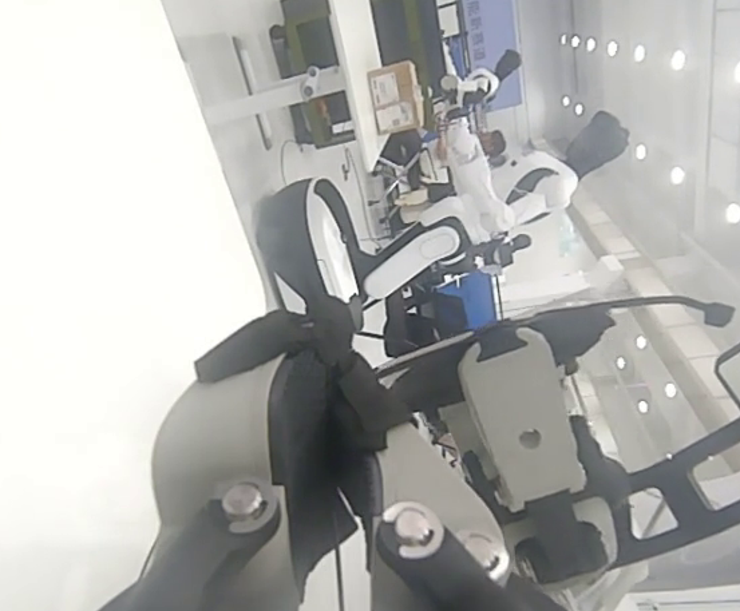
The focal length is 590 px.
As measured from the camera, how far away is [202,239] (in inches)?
25.47

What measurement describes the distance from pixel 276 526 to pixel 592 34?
7.67 m

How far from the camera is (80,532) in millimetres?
372

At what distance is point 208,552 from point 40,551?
330mm

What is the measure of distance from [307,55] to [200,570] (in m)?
3.77

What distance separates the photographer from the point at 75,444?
1.271ft

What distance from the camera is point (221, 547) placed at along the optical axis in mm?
83

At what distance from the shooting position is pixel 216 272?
25.95 inches

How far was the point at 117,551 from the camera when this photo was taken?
400 mm

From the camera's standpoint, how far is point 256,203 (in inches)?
114.61

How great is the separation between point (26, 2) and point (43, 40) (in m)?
0.03

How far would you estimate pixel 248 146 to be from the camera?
2919 millimetres

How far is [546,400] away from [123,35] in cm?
54.3

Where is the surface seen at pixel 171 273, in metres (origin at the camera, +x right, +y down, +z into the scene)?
(-0.191, -0.025, 0.568)

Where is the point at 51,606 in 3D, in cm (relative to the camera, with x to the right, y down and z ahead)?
(-19.5, 18.6, 33.4)

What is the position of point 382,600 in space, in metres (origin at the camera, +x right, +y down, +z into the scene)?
(0.002, 0.046, 0.086)

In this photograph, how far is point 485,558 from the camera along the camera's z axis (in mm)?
87
